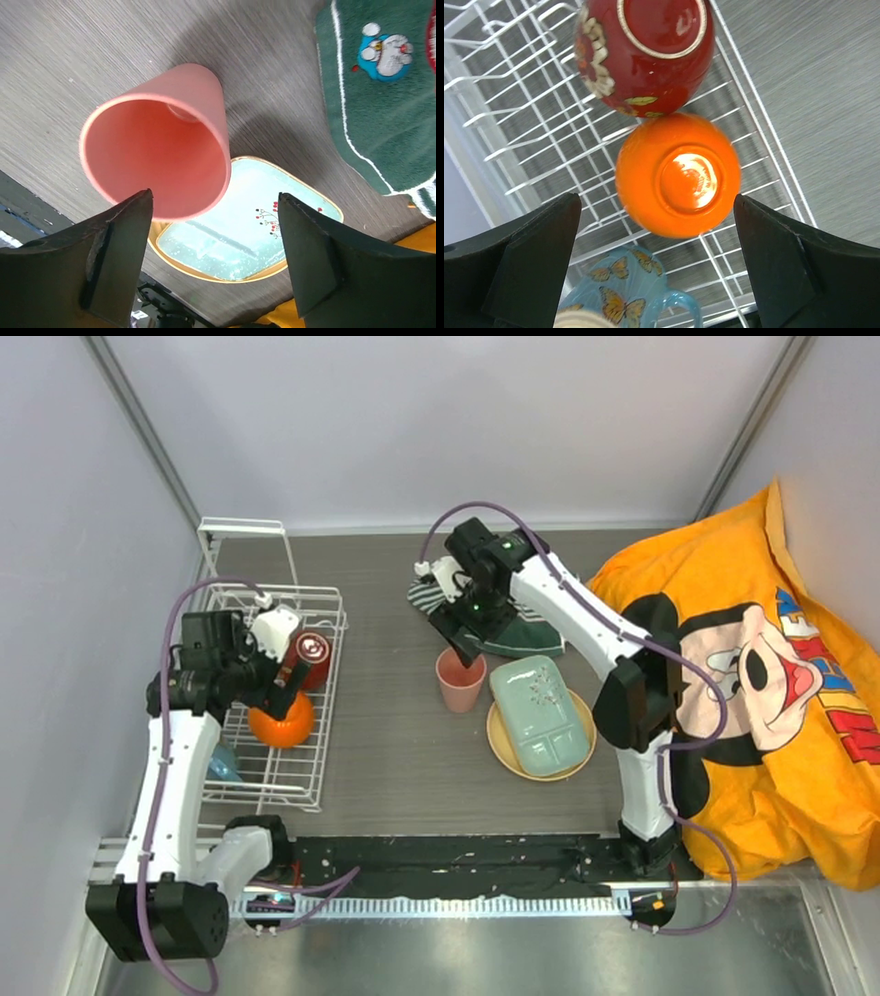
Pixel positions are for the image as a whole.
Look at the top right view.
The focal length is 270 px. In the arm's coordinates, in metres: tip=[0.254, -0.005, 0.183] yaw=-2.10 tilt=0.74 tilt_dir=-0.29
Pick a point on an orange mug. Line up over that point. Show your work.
Orange mug: at (679, 174)
Where the gripper would land: (671, 178)
Error right in the picture ≈ 0.005 m
Error up in the picture ≈ 0.003 m
Picture right, in the arm's axes = (cos(yaw), sin(yaw)) = (cos(-2.10), sin(-2.10)) = (-0.505, -0.863)
Picture up, in the arm's axes = (-sin(yaw), cos(yaw)) = (0.863, -0.505)
Move = error right * picture right + error up * picture up = 0.005 * (-0.505, -0.863) + 0.003 * (0.863, -0.505) = (0.000, -0.006) m
Target = tip + move = (0.254, -0.005) + (0.000, -0.006) = (0.254, -0.011) m
Length of the move = sqrt(0.000^2 + (-0.006)^2) = 0.006 m
Lined up before the move (within 0.02 m)? 0.006 < 0.02, so yes
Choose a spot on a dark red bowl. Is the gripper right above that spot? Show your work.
Dark red bowl: at (649, 48)
Where the gripper would land: (671, 178)
Error right in the picture ≈ -0.012 m
Error up in the picture ≈ 0.087 m
Picture right, in the arm's axes = (cos(yaw), sin(yaw)) = (cos(-2.10), sin(-2.10)) = (-0.505, -0.863)
Picture up, in the arm's axes = (-sin(yaw), cos(yaw)) = (0.863, -0.505)
Move = error right * picture right + error up * picture up = -0.012 * (-0.505, -0.863) + 0.087 * (0.863, -0.505) = (0.081, -0.034) m
Target = tip + move = (0.254, -0.005) + (0.081, -0.034) = (0.335, -0.039) m
Length of the move = sqrt(0.081^2 + (-0.034)^2) = 0.088 m
Lined up (within 0.02 m)? 0.088 >= 0.02, so no
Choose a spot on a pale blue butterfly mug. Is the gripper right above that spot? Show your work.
Pale blue butterfly mug: at (624, 303)
Where the gripper would land: (671, 178)
Error right in the picture ≈ -0.035 m
Error up in the picture ≈ -0.102 m
Picture right, in the arm's axes = (cos(yaw), sin(yaw)) = (cos(-2.10), sin(-2.10)) = (-0.505, -0.863)
Picture up, in the arm's axes = (-sin(yaw), cos(yaw)) = (0.863, -0.505)
Move = error right * picture right + error up * picture up = -0.035 * (-0.505, -0.863) + (-0.102) * (0.863, -0.505) = (-0.070, 0.082) m
Target = tip + move = (0.254, -0.005) + (-0.070, 0.082) = (0.184, 0.077) m
Length of the move = sqrt((-0.070)^2 + 0.082^2) = 0.108 m
Lined up (within 0.02 m)? 0.108 >= 0.02, so no
